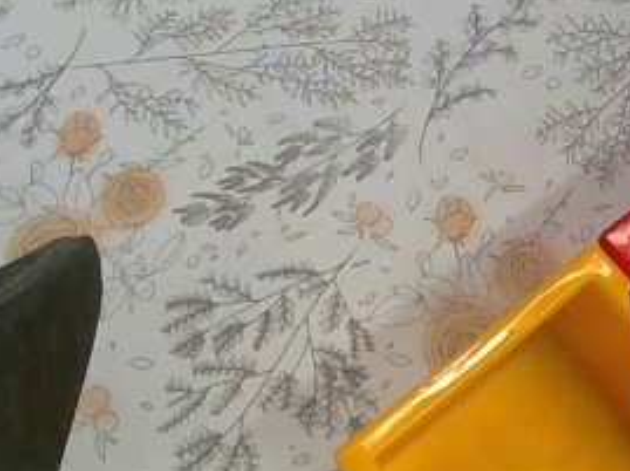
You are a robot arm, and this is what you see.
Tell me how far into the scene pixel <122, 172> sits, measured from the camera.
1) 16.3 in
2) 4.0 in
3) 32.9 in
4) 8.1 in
1) 16.3 in
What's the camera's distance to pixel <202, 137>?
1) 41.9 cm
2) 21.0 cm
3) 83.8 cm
1) 41.9 cm
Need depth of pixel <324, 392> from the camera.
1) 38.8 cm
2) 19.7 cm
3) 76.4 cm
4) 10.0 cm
1) 38.8 cm
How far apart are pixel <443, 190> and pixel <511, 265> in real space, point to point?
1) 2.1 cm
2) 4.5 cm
2) 4.5 cm
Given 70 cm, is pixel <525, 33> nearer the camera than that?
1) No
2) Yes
2) Yes
